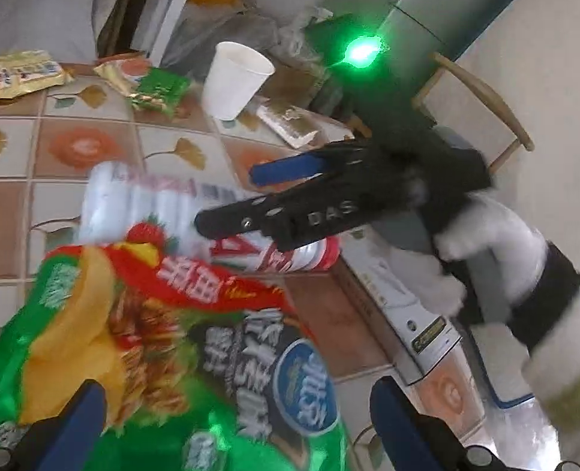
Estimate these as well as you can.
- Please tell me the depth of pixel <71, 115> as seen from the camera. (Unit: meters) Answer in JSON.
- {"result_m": 0.311}
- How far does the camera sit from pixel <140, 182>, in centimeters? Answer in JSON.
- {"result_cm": 20.4}
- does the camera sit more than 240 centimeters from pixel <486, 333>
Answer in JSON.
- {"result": false}
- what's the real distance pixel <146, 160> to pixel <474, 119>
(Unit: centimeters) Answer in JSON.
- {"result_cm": 162.8}
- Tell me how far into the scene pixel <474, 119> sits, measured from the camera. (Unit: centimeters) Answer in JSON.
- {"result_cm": 151.2}
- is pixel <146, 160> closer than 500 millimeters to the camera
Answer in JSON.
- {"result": true}
